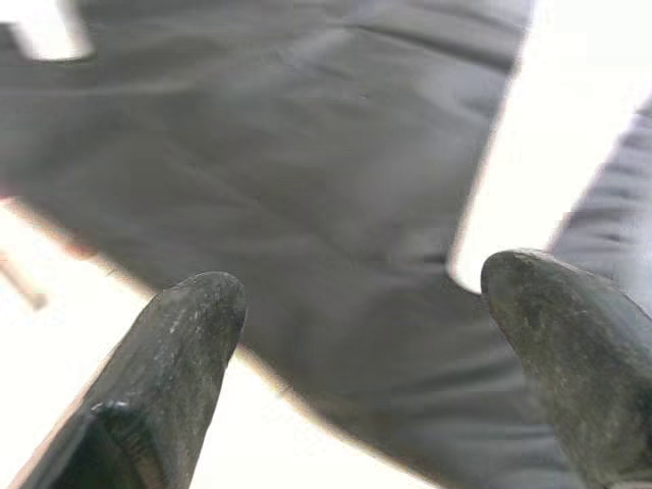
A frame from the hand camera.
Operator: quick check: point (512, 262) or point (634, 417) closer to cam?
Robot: point (634, 417)
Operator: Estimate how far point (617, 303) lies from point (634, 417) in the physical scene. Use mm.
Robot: 17 mm
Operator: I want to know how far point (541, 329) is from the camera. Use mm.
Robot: 79 mm
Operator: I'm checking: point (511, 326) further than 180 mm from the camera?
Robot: no
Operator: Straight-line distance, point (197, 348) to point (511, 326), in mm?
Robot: 66 mm
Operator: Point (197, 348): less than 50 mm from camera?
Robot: no
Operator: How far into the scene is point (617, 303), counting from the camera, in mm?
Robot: 68 mm
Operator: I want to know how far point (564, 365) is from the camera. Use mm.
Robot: 72 mm
